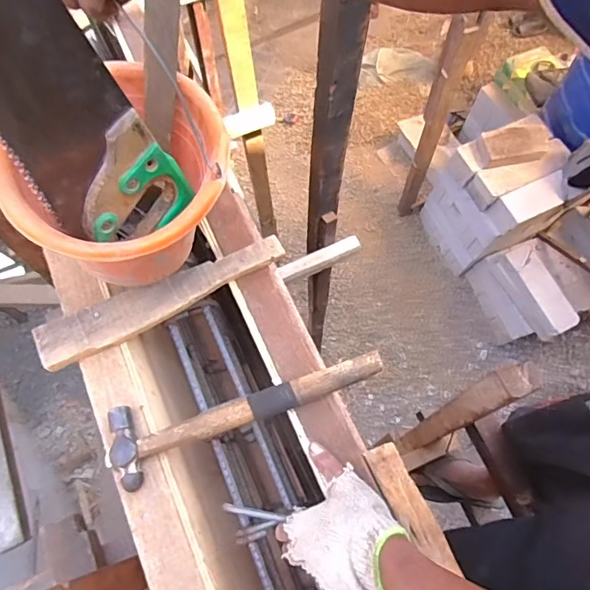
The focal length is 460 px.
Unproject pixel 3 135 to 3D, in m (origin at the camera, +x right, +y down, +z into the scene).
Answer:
(-0.228, -0.125, 0.361)

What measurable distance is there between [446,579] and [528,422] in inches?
18.82

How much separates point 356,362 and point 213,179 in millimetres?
259

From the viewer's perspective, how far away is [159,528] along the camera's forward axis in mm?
529

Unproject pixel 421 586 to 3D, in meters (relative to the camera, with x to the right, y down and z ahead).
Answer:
(0.106, 0.244, 0.386)

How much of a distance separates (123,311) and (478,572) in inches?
22.51

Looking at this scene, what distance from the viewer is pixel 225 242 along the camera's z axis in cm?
63.6

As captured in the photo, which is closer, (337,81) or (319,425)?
(319,425)

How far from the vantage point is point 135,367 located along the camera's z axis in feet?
1.949

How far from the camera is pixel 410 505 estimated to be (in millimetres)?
514

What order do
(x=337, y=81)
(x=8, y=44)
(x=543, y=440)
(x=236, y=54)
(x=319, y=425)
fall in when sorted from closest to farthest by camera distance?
(x=8, y=44), (x=319, y=425), (x=543, y=440), (x=337, y=81), (x=236, y=54)

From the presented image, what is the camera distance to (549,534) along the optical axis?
54.9 cm

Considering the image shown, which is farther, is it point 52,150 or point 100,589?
point 100,589

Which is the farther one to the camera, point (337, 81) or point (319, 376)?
point (337, 81)

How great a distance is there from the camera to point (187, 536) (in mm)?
523

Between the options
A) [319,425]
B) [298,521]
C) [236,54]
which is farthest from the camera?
[236,54]

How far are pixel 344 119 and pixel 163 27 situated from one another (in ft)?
1.657

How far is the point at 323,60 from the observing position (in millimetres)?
776

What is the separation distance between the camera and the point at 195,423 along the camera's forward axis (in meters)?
0.534

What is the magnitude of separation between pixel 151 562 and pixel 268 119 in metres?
1.337

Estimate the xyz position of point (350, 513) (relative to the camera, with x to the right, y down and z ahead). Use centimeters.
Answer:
(5.7, 22.5, 47.6)

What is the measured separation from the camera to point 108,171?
1.416ft

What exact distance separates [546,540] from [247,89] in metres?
1.363
